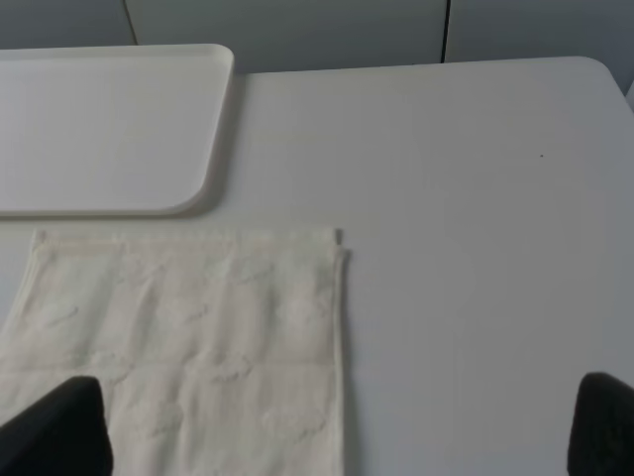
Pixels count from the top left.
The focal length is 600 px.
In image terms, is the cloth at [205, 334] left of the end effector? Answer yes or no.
Yes
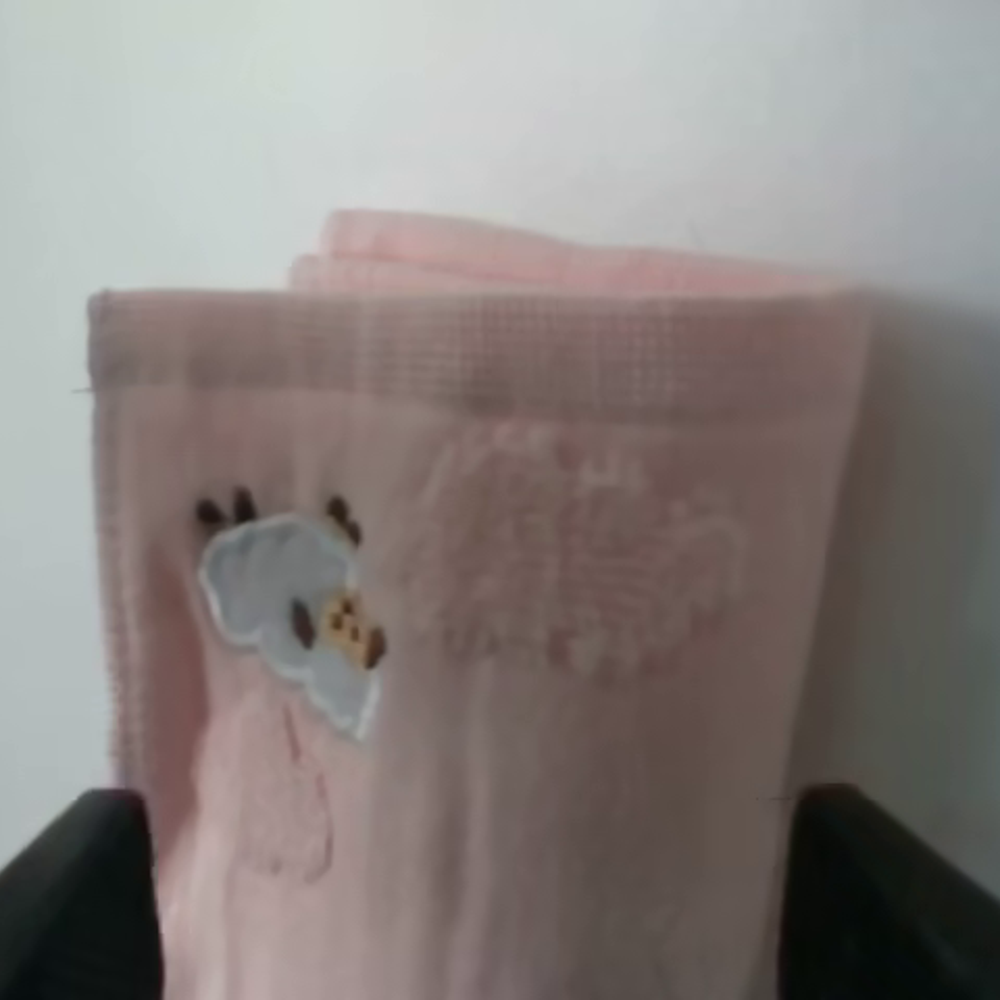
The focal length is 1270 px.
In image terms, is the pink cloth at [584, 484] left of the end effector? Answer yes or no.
No
